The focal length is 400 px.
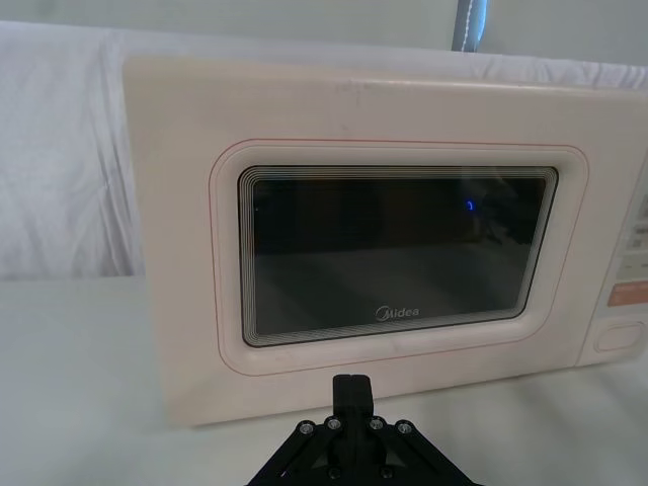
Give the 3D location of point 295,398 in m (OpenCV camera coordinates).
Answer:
(-0.023, 0.114, 0.294)

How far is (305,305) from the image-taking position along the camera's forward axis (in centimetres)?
27.4

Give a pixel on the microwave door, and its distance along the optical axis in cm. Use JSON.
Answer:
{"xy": [394, 253], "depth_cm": 27.8}

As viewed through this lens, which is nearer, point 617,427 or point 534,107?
point 534,107

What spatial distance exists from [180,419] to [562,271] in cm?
30.9

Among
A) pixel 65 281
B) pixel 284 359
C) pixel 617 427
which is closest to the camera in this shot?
pixel 284 359

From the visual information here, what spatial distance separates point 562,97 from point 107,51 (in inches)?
19.67

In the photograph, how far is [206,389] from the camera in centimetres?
27.1

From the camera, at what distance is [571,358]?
36.2cm

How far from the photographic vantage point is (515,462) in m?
0.28

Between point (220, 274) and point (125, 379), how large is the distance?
17.8cm

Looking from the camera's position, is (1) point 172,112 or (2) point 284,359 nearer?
(1) point 172,112

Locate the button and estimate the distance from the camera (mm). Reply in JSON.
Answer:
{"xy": [619, 335], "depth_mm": 366}

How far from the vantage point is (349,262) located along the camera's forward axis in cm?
27.1

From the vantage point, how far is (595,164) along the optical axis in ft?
0.93

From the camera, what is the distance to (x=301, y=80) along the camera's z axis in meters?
0.21

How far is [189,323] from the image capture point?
25.0cm

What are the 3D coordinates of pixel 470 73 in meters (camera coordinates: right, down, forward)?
(0.208, -0.247, 0.579)

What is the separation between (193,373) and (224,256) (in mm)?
85
